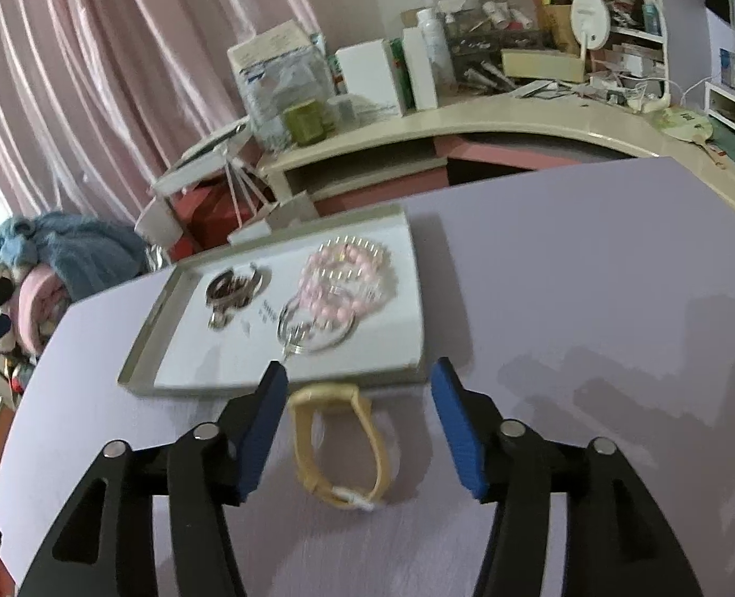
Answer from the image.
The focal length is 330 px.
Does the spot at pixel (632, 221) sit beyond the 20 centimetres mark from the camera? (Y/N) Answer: Y
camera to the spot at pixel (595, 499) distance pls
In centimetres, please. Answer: 4.9 centimetres
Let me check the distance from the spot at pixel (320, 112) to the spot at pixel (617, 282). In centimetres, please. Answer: 64.4 centimetres
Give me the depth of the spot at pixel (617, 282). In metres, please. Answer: 0.209 metres
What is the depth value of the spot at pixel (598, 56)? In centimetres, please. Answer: 50.1 centimetres
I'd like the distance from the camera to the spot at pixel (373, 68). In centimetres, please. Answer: 57.1 centimetres
